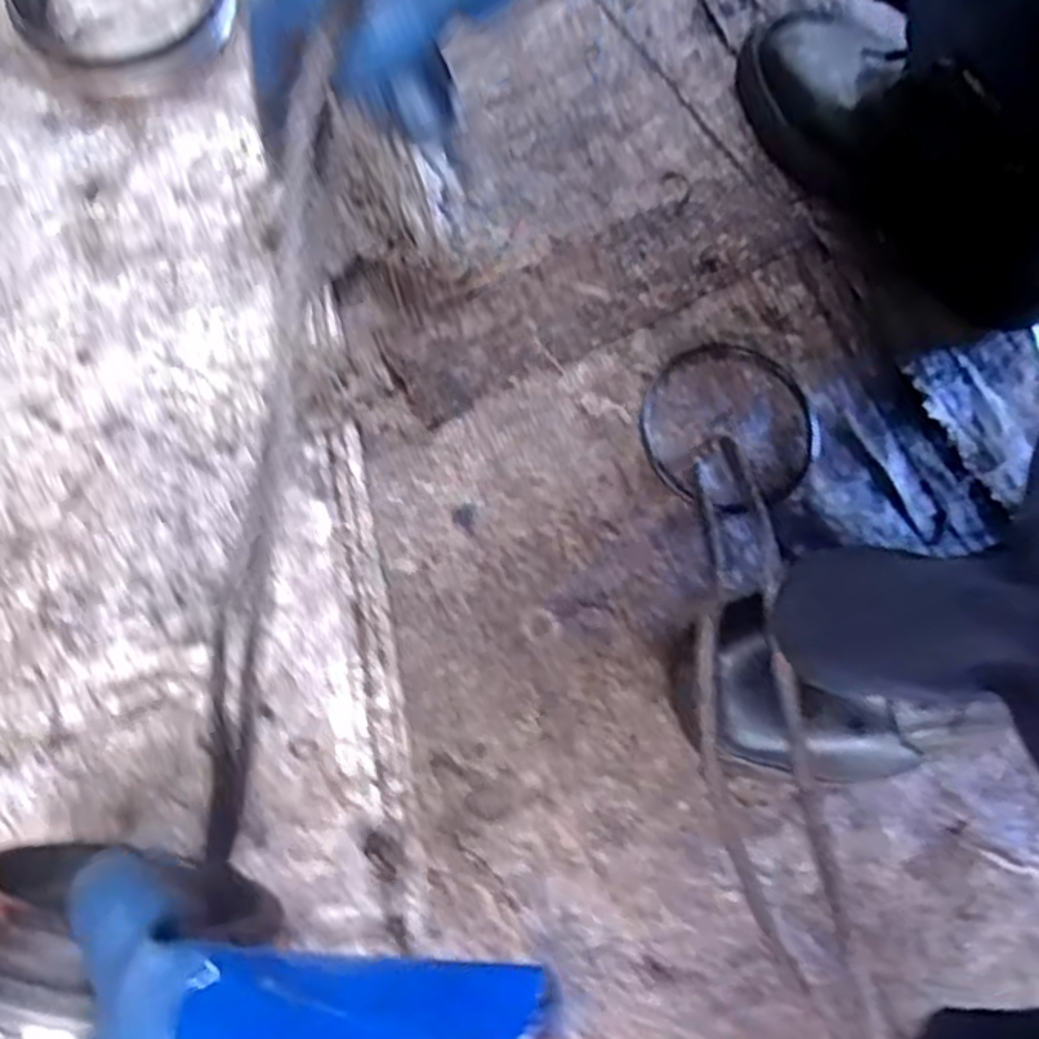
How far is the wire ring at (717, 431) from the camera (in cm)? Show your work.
Opposite edges: (637, 425), (815, 425)
Actual size ~ 11.3 cm
Size in pixels = 815 - 637 = 178 px
Focal length ~ 890 px
Distance from the camera = focal length * actual size / size in pixels = 890 * 11.3 / 178 = 56.5 cm
